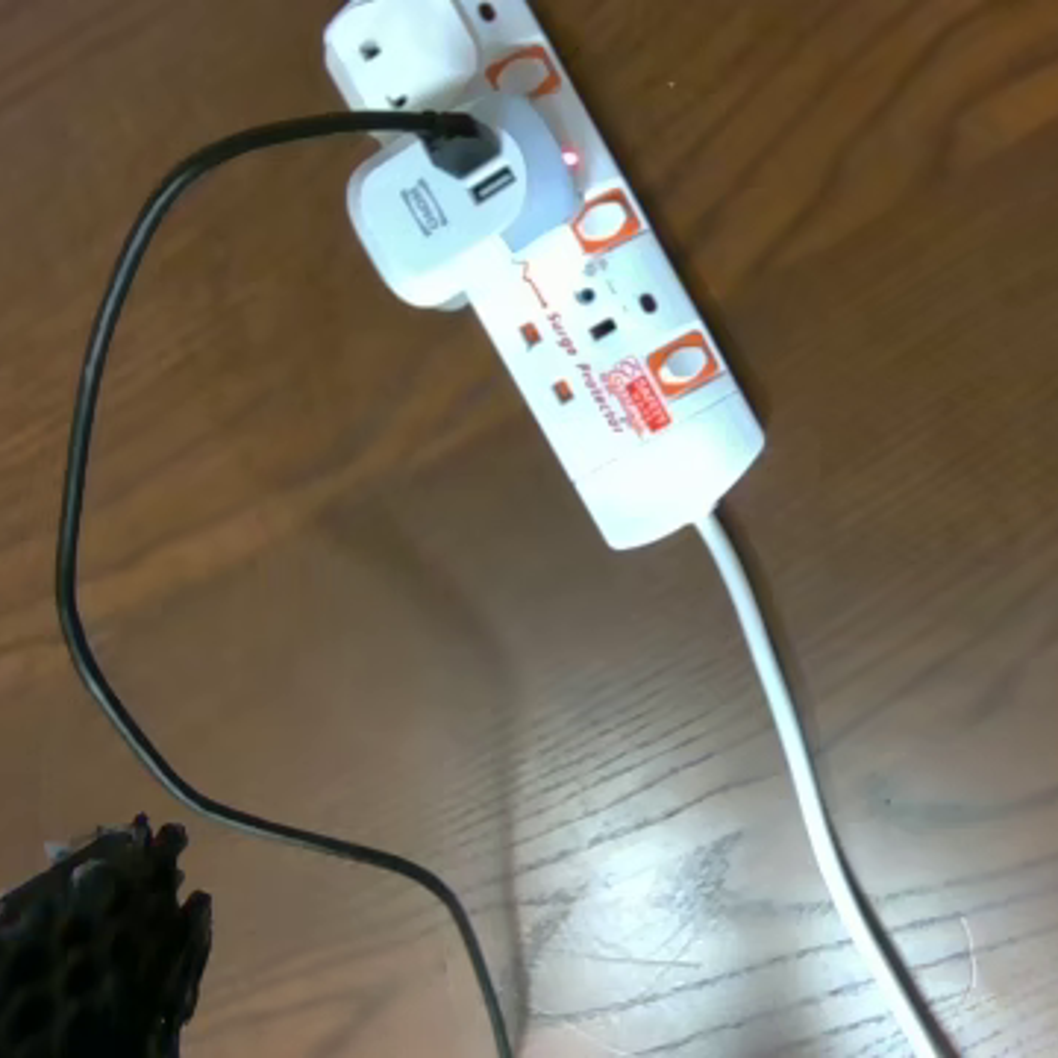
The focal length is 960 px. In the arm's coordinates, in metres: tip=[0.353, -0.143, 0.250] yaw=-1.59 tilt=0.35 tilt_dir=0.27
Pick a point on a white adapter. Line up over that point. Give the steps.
White adapter: pixel (524, 245)
Going straight down, the gripper lands at: (700, 554)
Error right in the picture ≈ -0.058 m
Error up in the picture ≈ 0.107 m
Picture right, in the arm's axes = (cos(yaw), sin(yaw)) = (cos(-1.59), sin(-1.59)) = (-0.019, -1.000)
Picture up, in the arm's axes = (-sin(yaw), cos(yaw)) = (1.000, -0.019)
Move = error right × picture right + error up × picture up = -0.058 × (-0.019, -1.000) + 0.107 × (1.000, -0.019) = (0.108, 0.056) m
Goal = tip + move = (0.353, -0.143) + (0.108, 0.056) = (0.461, -0.087) m
Distance to move = √(0.108² + 0.056²) = 0.122 m
Lined up before the move (within 0.02 m)? 0.122 ≥ 0.02, so no
